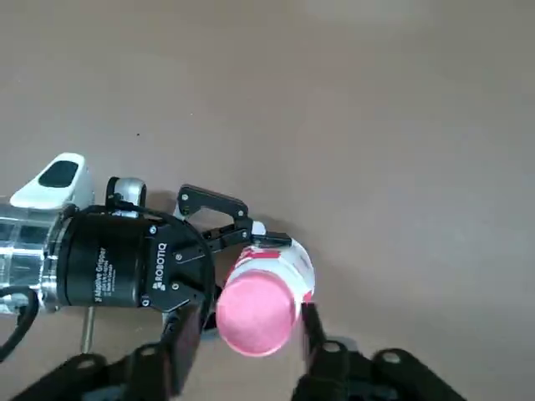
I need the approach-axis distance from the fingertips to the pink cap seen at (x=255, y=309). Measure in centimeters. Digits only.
1.1

